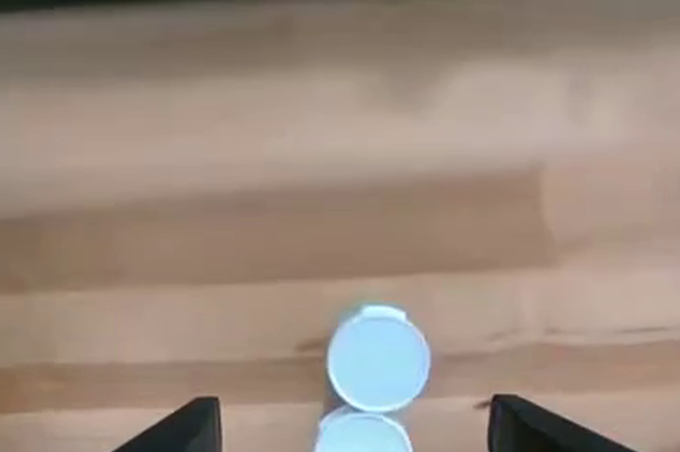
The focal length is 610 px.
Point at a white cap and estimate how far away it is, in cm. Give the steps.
Position in the image: (378, 353)
Endpoints: (378, 305), (378, 411)
Apparent size = 411 − 305 = 106 px
Actual size ≈ 2.8 cm
Distance = focal length × actual size / apparent size = 610 × 2.8 / 106 = 16.1 cm
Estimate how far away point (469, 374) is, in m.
0.221
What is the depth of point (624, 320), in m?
0.218
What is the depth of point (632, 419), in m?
0.222
